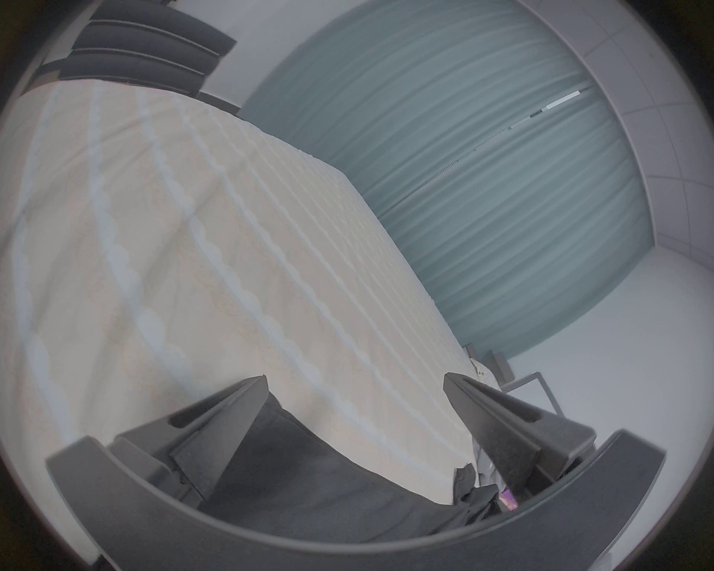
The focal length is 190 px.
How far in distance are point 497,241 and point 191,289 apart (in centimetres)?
155.4

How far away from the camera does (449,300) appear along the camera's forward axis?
1389 mm

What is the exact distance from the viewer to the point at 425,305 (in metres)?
0.81

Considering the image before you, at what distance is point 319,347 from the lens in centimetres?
19.2

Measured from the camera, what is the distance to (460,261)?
1.27 metres

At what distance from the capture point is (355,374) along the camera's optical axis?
0.695 ft

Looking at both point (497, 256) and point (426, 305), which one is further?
point (497, 256)

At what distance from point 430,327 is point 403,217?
34.60 inches

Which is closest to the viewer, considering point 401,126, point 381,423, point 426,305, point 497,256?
point 381,423

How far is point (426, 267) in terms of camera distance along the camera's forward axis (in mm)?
1350

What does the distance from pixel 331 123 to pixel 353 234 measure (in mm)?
1237

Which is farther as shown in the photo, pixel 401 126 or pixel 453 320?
pixel 453 320

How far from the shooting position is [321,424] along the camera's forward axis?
5.51 inches

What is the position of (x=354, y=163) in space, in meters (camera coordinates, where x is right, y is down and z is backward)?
(-0.009, -0.856, -1.214)

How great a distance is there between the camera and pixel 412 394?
0.29 m

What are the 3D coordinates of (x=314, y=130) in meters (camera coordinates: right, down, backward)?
(-0.313, -1.162, -1.184)

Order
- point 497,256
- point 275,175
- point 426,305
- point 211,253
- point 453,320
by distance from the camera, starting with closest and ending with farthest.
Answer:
point 211,253 < point 275,175 < point 426,305 < point 497,256 < point 453,320

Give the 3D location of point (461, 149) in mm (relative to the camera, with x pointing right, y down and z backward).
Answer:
(693, -895, -1002)

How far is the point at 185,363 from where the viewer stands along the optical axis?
8.7 centimetres

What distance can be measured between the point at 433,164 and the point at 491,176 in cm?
41.2

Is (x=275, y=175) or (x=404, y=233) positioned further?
(x=404, y=233)

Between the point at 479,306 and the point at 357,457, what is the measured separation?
153.8 cm

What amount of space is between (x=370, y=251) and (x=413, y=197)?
0.90 metres
